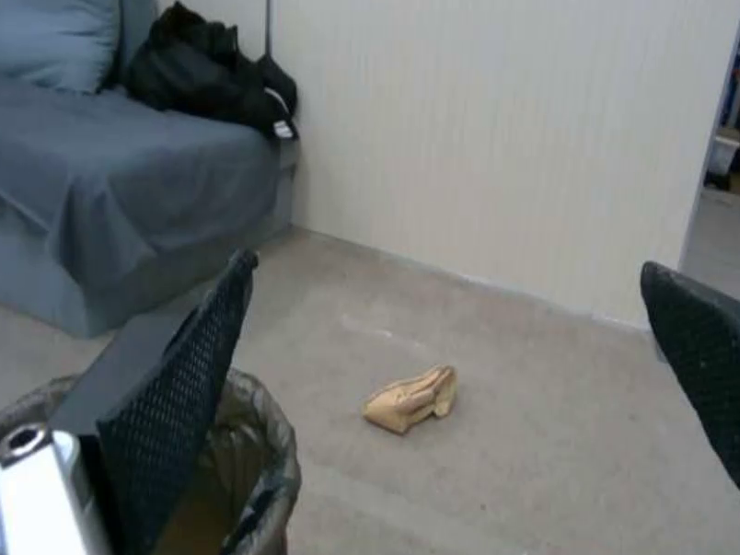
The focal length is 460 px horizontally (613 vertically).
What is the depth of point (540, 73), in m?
1.271
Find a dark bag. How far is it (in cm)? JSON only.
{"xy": [191, 69], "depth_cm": 127.5}
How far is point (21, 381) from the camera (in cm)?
80.4
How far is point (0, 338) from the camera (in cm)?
88.7
